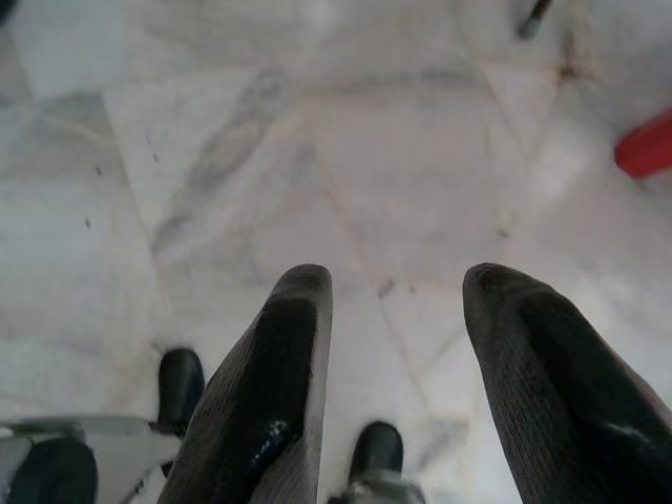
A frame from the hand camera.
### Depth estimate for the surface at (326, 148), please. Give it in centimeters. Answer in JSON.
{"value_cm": 66.5}

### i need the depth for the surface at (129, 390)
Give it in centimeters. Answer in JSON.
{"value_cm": 64.3}

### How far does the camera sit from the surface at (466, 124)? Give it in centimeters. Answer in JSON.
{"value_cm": 65.8}

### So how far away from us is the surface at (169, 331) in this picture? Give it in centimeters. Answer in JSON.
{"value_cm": 64.9}

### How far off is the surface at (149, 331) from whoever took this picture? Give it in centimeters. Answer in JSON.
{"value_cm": 65.1}

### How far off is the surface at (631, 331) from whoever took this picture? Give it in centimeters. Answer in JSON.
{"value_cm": 59.9}

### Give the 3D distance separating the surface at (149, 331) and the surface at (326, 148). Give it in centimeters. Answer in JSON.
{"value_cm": 39.3}

